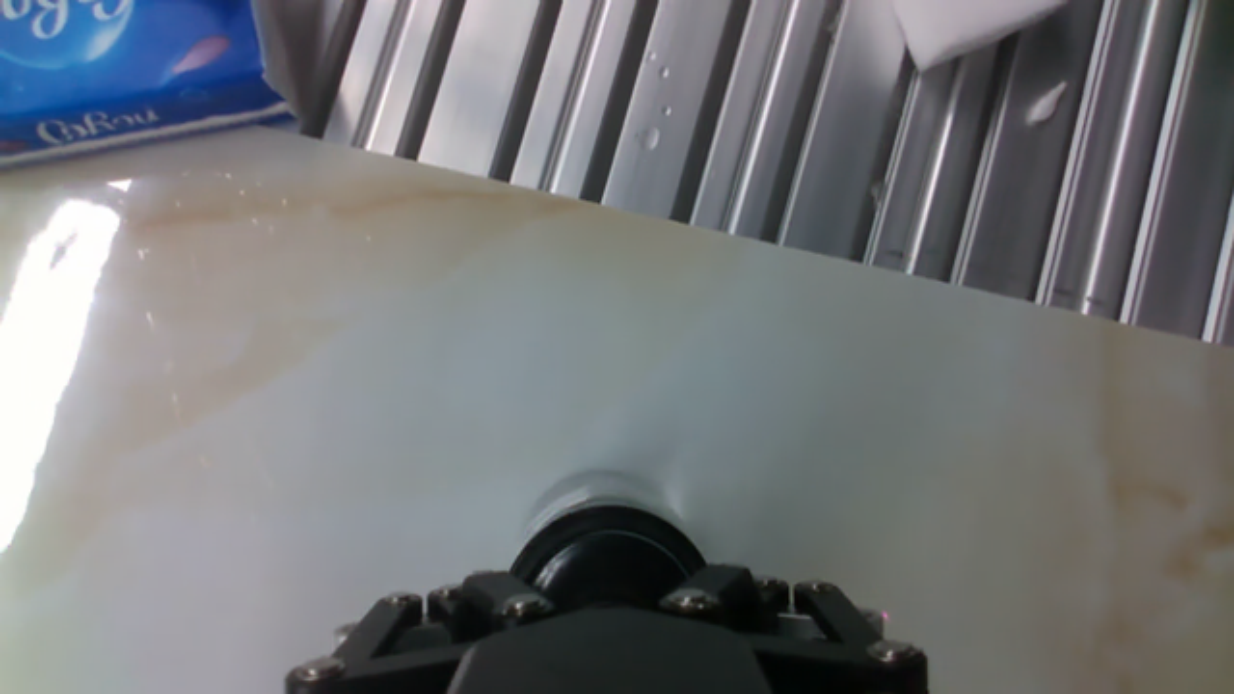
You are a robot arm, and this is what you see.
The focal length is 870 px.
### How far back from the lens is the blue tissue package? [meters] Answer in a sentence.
The distance between the camera and the blue tissue package comes out to 0.319 m.

